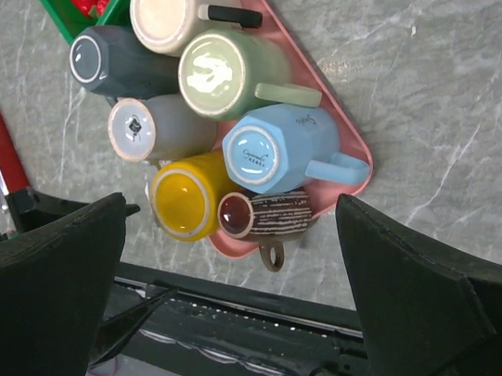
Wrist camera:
Input: Suppose the light blue ceramic mug at pixel (283, 145) and the yellow mug at pixel (187, 189) switched positions. On which side of the light blue ceramic mug at pixel (283, 145) would the yellow mug at pixel (187, 189) then be, right or left?
(a) right (b) left
Output: a
Input: If image x increased to the left instead, would the x of the light blue ceramic mug at pixel (283, 145) minus the x of the yellow mug at pixel (187, 189) be positive or negative?
(a) positive (b) negative
Output: b
